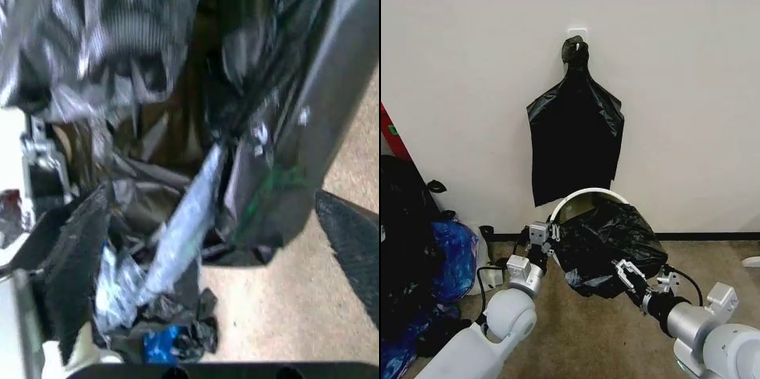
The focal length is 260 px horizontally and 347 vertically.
Measured from the camera, pixel (302, 247) is 47.4cm away.
As far as I can tell, pixel (284, 274) is 50.4cm from the camera.
Given pixel (39, 141) and pixel (370, 116), the farther one from the lens is pixel (370, 116).
